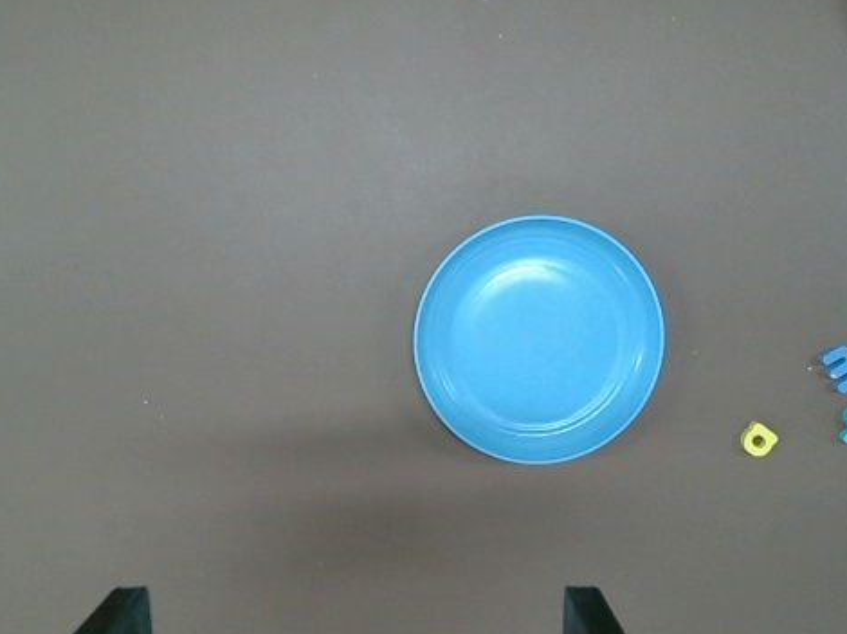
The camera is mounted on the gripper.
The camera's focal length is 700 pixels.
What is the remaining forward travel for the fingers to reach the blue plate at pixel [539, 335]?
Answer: 40.6 cm
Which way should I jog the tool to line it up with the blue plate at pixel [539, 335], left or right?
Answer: right
